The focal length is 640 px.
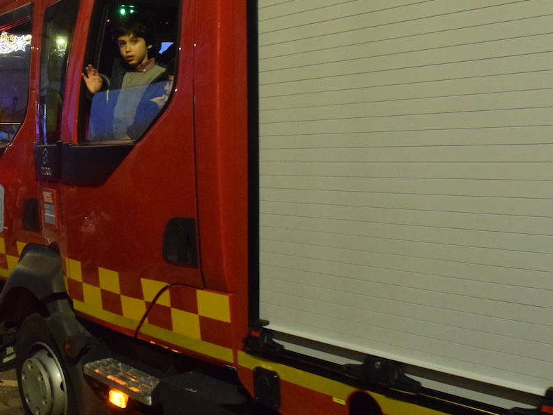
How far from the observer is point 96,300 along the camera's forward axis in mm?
2852

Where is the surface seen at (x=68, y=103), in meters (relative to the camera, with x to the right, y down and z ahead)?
(-0.97, -0.48, 2.91)

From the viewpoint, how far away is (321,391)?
6.53 feet

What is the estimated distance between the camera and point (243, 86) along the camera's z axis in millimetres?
2169

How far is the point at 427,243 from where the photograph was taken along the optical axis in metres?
1.71

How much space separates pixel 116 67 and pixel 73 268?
3.15 ft

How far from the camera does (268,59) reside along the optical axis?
207 centimetres

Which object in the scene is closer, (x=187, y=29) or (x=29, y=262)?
(x=187, y=29)

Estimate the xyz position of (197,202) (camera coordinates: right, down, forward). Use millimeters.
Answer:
(-282, -18, 2272)

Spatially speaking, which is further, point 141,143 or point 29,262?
point 29,262

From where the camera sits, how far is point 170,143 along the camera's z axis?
92.9 inches

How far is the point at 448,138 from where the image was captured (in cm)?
165

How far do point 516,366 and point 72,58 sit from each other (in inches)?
89.8

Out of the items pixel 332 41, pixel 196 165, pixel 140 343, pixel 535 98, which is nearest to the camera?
pixel 535 98

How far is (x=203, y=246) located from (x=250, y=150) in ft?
1.29

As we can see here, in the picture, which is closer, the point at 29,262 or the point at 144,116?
the point at 144,116

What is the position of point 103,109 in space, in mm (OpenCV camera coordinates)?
(-763, -433, 2772)

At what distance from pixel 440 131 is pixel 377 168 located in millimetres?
212

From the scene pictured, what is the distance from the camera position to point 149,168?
244cm

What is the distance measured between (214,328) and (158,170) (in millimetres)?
622

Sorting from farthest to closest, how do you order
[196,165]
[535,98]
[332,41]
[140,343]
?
[140,343]
[196,165]
[332,41]
[535,98]

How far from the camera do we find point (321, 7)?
189 cm

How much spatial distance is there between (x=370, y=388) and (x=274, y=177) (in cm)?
70
